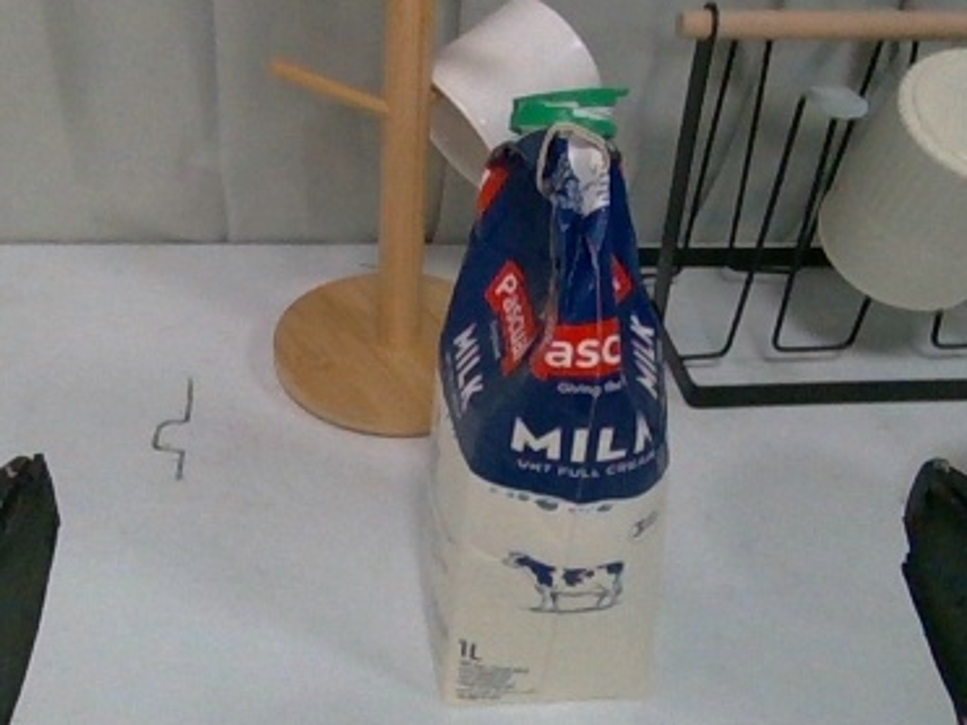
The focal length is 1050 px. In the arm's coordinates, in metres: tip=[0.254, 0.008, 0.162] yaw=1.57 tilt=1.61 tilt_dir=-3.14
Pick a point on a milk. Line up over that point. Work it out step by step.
Milk: at (556, 418)
Where the gripper would land: below the picture
Offset right in the picture: about 0.048 m
Offset up in the picture: about 0.159 m
Picture right, in the arm's axes = (cos(yaw), sin(yaw)) = (cos(1.57), sin(1.57)) = (0.001, 1.000)
Picture up, in the arm's axes = (-sin(yaw), cos(yaw)) = (-1.000, 0.001)
Move = offset right * picture right + offset up * picture up = 0.048 * (0.001, 1.000) + 0.159 * (-1.000, 0.001) = (-0.159, 0.048) m
New position = tip + move = (0.254, 0.008) + (-0.159, 0.048) = (0.095, 0.056) m
Distance to move = sqrt((-0.159)^2 + 0.048^2) = 0.166 m
Lined up before moving (within 0.02 m)? 0.166 >= 0.02, so no
